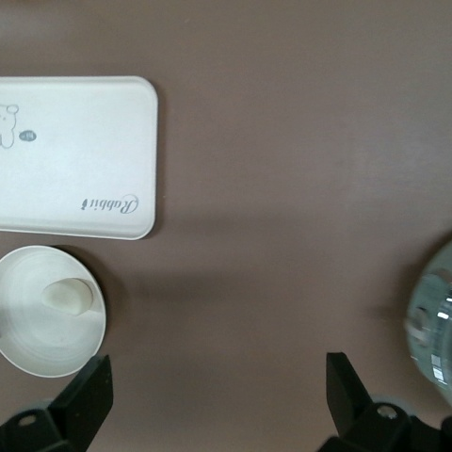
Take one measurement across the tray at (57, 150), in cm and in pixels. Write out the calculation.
Physical span ≈ 22.2 cm
Opposite edges: (57, 77), (57, 234)
Span in the image = 234 - 77 = 157 px
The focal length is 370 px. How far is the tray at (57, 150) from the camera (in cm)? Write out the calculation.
Depth = focal length * physical span / span in the image = 370 * 22.2 / 157 = 52.3 cm
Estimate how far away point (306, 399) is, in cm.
50.0
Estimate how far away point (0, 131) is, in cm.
53.0
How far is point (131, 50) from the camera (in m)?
0.490
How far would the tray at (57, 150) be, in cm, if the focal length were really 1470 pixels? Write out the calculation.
Depth = focal length * physical span / span in the image = 1470 * 22.2 / 157 = 207.9 cm
